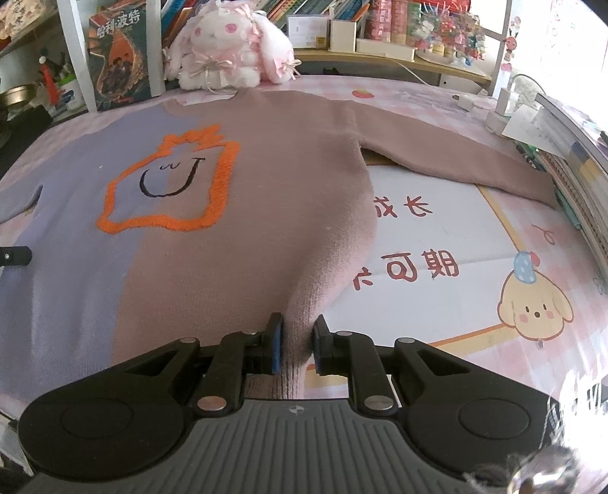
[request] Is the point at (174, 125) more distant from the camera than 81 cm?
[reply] Nope.
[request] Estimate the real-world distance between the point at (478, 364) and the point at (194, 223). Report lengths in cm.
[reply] About 23.2 cm.
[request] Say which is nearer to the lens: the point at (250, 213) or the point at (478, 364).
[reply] The point at (478, 364).
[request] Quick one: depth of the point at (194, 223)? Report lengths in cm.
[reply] About 21.5 cm.
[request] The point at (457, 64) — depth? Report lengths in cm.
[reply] About 46.4 cm.
